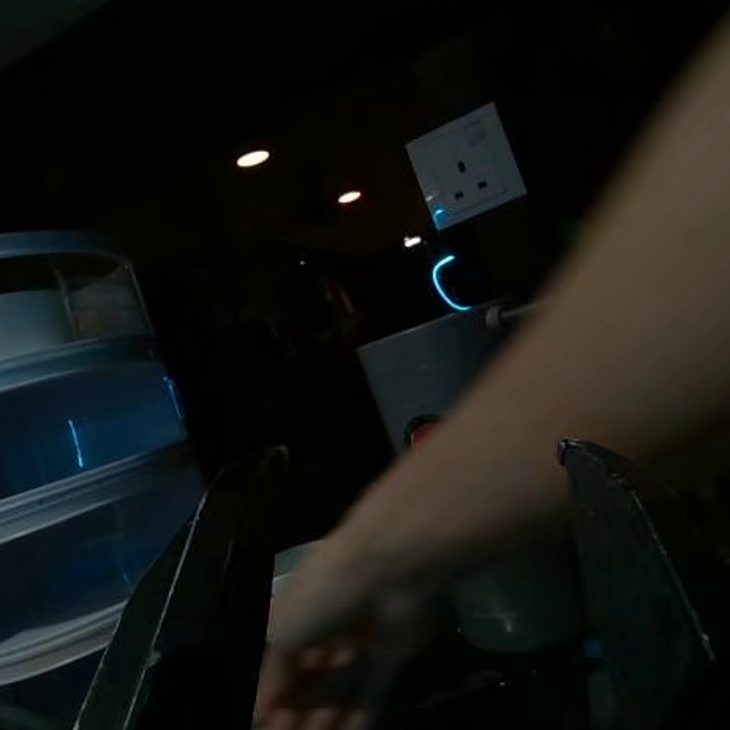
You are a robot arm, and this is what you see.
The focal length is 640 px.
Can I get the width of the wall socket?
Around 8.7 centimetres across.

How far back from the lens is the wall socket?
Depth: 59.6 centimetres.

